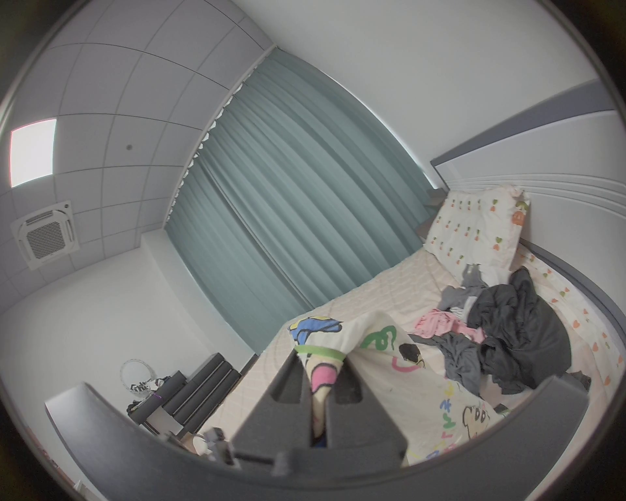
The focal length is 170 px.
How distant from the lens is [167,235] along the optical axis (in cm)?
253.6

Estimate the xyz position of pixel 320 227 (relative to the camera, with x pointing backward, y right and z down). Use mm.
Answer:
(-1607, 84, -223)

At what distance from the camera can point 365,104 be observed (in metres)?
1.111

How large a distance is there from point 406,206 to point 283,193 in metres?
1.161

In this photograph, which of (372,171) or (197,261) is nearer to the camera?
(372,171)

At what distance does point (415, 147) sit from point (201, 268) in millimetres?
3055

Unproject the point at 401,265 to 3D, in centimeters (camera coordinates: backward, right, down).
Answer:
(-110.6, 63.4, 10.5)

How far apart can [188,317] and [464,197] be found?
338.3 centimetres

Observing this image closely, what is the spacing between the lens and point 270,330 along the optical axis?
225.7 cm

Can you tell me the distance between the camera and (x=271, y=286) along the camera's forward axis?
2.007 metres

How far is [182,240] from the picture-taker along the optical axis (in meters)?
2.408

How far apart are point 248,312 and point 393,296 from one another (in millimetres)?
2093

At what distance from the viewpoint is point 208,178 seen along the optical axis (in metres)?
1.875

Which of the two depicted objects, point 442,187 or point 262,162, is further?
point 262,162

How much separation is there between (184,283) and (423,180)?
347.8 cm

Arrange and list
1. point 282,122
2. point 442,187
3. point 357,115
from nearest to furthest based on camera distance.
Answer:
point 442,187, point 357,115, point 282,122

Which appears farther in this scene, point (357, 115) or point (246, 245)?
point (246, 245)

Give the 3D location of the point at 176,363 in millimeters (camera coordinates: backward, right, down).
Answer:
(-1800, -2045, 1700)

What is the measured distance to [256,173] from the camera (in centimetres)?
165.0

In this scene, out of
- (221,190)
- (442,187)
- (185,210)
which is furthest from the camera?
(185,210)

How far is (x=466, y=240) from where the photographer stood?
54.2 cm

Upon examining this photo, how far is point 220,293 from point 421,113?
2.995 meters

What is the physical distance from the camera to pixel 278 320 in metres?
2.143
